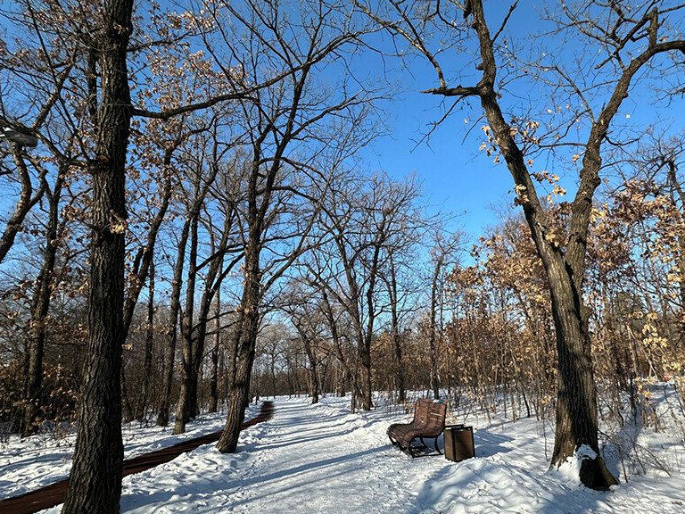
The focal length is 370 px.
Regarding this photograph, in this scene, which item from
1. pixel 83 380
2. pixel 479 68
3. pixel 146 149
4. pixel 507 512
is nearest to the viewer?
pixel 507 512

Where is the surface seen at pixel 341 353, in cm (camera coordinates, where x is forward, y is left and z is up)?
(1855, 4, -486)

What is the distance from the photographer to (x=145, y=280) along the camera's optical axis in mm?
12436

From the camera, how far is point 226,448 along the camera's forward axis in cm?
808

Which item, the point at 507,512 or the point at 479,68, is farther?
the point at 479,68

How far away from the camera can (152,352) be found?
19.7 m

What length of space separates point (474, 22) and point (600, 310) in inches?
267

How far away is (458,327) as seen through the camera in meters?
14.0

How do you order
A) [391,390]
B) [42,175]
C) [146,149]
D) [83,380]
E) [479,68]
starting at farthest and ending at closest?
[391,390]
[42,175]
[146,149]
[479,68]
[83,380]

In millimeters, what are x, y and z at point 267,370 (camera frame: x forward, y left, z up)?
(64015, 12845, -19569)

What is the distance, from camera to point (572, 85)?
22.9 feet

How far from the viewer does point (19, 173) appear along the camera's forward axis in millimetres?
11300

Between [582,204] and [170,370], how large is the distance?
13796 millimetres

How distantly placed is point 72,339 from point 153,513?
27.7ft

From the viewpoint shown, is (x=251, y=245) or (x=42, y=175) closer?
(x=251, y=245)

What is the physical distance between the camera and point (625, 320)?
7.65 meters

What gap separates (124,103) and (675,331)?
453 inches

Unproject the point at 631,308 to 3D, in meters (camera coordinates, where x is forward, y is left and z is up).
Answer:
(7.59, -6.10, -1.09)

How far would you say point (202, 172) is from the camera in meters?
12.4

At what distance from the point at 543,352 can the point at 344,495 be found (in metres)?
7.63

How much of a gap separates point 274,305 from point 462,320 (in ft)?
24.8

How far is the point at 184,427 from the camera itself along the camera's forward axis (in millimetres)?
12604

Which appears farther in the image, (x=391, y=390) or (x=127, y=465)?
(x=391, y=390)
